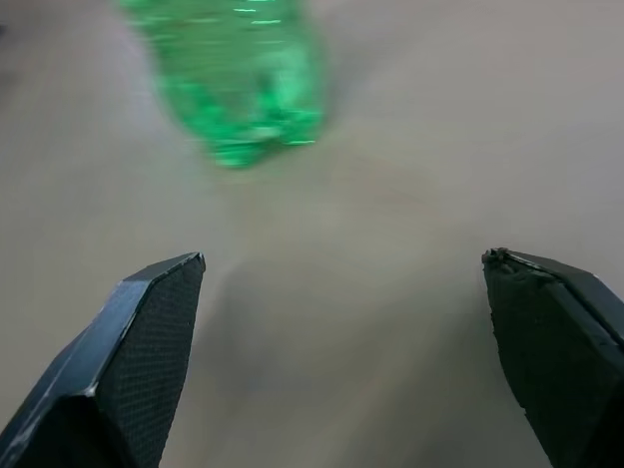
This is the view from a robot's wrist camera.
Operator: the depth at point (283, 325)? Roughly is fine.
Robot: 10 cm
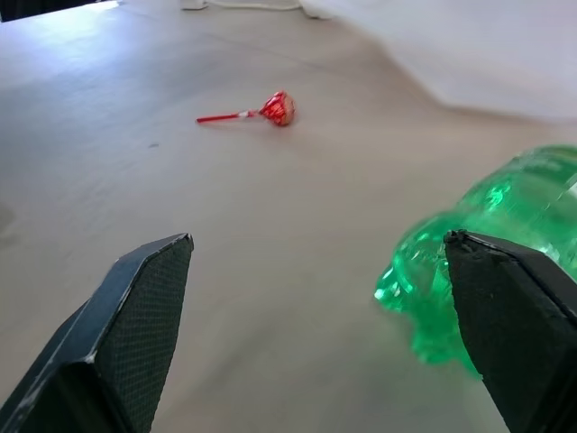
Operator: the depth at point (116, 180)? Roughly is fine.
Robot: 23 cm
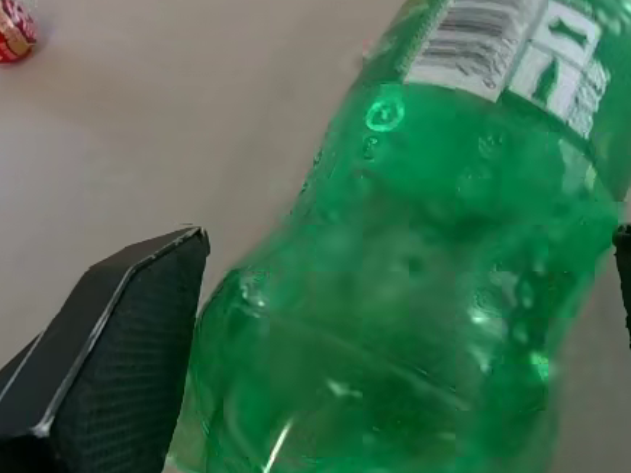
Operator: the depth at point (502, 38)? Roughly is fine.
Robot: 10 cm
